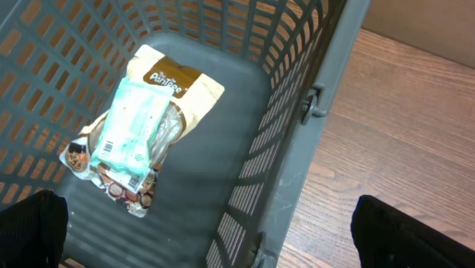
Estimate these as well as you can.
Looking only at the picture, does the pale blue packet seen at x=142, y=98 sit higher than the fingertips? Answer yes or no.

yes

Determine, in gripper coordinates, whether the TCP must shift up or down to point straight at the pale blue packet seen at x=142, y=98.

down

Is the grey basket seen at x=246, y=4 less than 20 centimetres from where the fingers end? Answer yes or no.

no

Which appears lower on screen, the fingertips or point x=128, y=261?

point x=128, y=261

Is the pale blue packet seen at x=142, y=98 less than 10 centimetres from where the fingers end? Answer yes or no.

no

